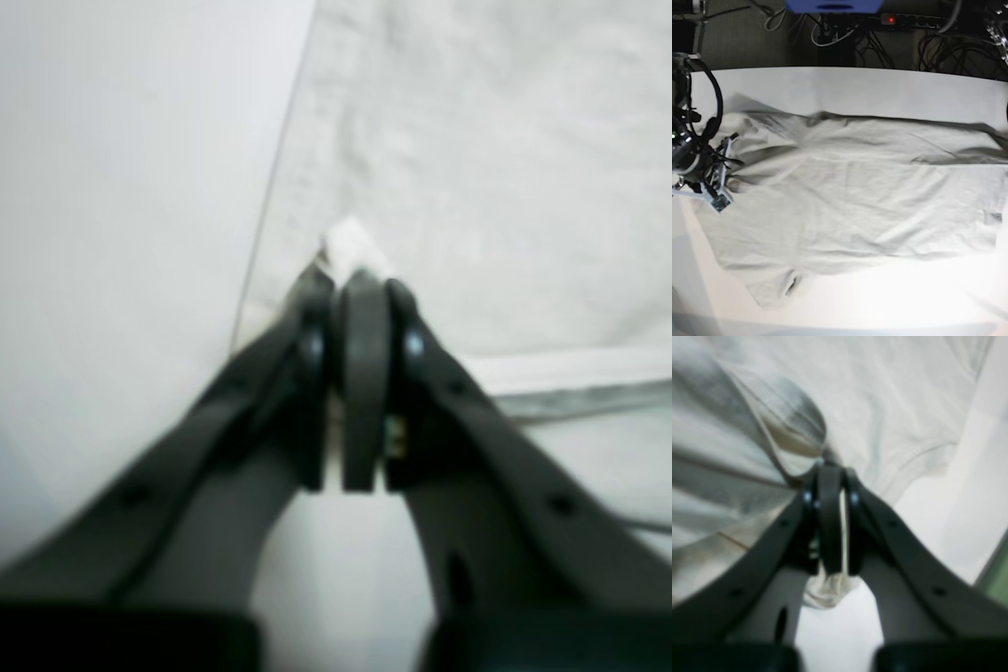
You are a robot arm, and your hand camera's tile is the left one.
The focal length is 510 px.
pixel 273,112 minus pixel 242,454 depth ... 4 in.
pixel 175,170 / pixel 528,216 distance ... 5 in.
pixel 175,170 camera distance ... 7 in.
